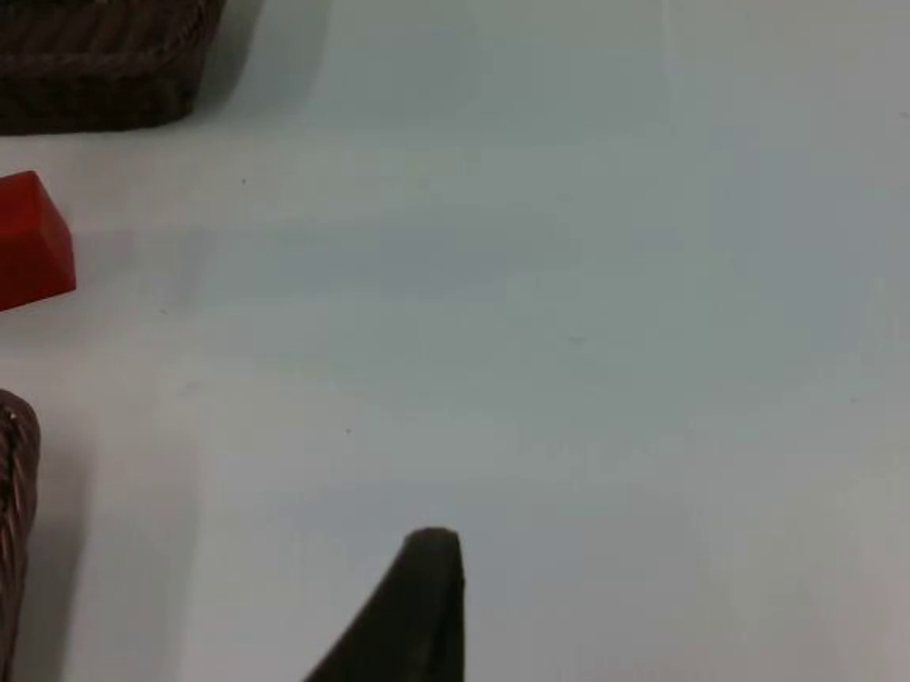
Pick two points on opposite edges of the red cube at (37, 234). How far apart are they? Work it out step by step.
Real size: about 6.6 cm
Endpoints: (37, 178), (37, 299)
Size in the image = 299 - 178 = 121 px
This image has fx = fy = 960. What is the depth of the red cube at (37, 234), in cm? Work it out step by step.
Depth = focal length * real size / size in the image = 960 * 6.6 / 121 = 52.4 cm
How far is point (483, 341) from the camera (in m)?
0.498
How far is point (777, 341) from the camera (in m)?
0.488
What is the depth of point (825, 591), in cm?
40.3
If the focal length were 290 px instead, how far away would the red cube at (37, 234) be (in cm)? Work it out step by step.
Depth = focal length * real size / size in the image = 290 * 6.6 / 121 = 15.8 cm
